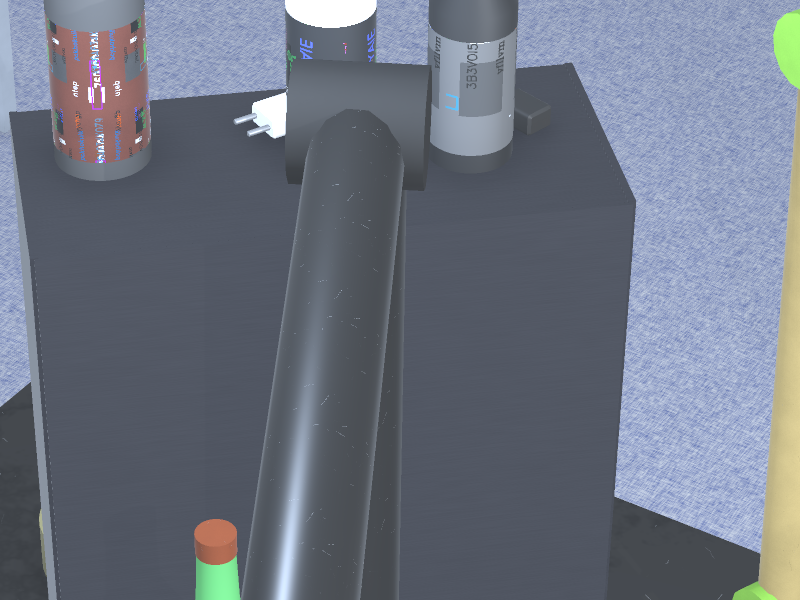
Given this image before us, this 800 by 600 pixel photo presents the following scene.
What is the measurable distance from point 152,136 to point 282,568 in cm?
65.6

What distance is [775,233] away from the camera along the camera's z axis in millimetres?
4341

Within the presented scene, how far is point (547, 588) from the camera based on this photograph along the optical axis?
7.067 feet

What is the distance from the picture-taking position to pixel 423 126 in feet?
5.69

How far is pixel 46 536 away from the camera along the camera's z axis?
218.9 cm

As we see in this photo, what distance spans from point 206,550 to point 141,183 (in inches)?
10.37

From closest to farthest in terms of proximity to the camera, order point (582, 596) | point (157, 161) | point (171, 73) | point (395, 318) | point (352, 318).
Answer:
1. point (352, 318)
2. point (395, 318)
3. point (157, 161)
4. point (582, 596)
5. point (171, 73)

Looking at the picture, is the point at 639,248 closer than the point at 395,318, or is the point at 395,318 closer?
the point at 395,318

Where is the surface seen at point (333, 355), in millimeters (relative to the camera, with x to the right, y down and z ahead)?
(-37, 31, 1557)

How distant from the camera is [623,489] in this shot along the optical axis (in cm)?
382.8

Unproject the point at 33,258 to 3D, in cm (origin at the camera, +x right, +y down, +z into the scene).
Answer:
(-25.0, -2.8, 189.2)

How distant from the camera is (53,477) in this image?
2000 mm

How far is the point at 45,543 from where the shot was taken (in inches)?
88.31

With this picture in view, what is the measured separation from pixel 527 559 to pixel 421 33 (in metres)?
2.78

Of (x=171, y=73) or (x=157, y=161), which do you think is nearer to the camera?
(x=157, y=161)

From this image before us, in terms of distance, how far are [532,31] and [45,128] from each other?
2.88 metres

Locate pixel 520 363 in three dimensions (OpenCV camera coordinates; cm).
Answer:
(8.8, 4.6, 202.0)

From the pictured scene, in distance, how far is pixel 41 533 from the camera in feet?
7.70

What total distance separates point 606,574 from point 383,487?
317mm

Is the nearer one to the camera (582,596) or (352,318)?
(352,318)

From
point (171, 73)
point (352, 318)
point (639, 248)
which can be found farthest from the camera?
point (171, 73)

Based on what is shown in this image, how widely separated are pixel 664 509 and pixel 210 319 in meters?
1.93

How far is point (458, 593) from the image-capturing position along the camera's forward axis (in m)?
2.14
